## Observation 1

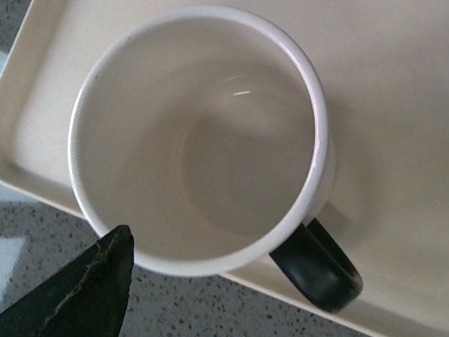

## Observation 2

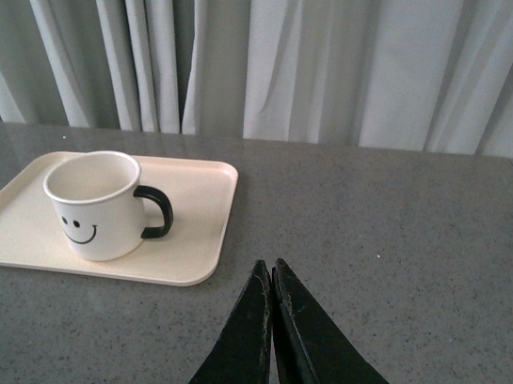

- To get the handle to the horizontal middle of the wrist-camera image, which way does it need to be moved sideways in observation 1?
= left
